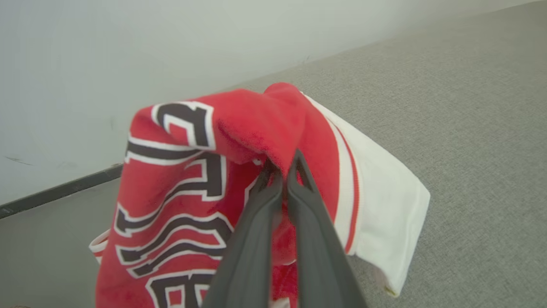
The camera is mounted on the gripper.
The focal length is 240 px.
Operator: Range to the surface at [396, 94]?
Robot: Roughly 30.3 centimetres from the viewpoint.
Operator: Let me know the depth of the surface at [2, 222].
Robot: The surface at [2, 222] sits about 71.1 centimetres away.
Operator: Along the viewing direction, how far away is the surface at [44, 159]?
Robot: 62.8 centimetres, roughly.
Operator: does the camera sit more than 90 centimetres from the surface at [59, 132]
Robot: no
